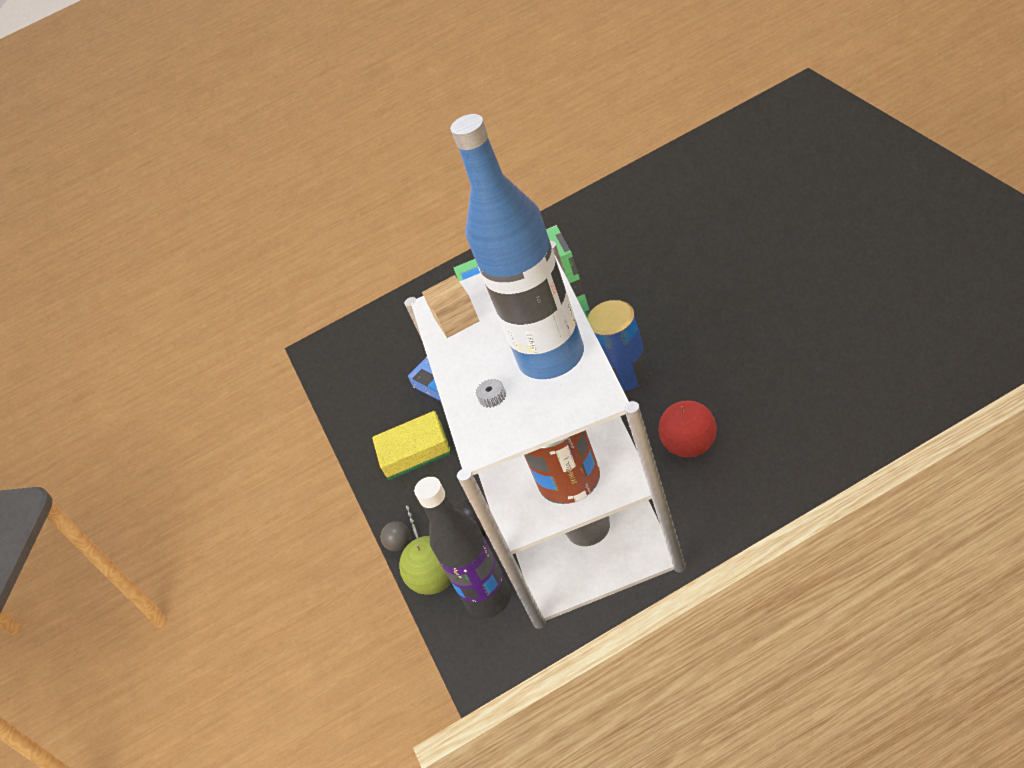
| point-to-point distance the bottle @ column 516, row 261–the ball @ column 395, row 536 (metres) | 0.52 |
| point-to-point distance the surface at column 163, row 746–the surface at column 455, row 559 (metres) | 1.17 |
| point-to-point distance the gear @ column 490, row 393–the surface at column 400, row 603 (metres) | 1.13 |
| point-to-point distance the sponge @ column 411, row 445–the surface at column 633, row 583 (metres) | 0.39 |
| point-to-point distance the surface at column 397, row 762–the surface at column 443, row 310 (metres) | 1.06 |
| farther from viewpoint the bottle @ column 516, row 261 vs the ball @ column 395, row 536 | ball |
| the surface at column 397, row 762 vs the sponge @ column 411, row 445 depth delta (metres) | 0.41 |
| farther one between the gear @ column 490, row 393 and the surface at column 163, row 746 | surface at column 163, row 746 |
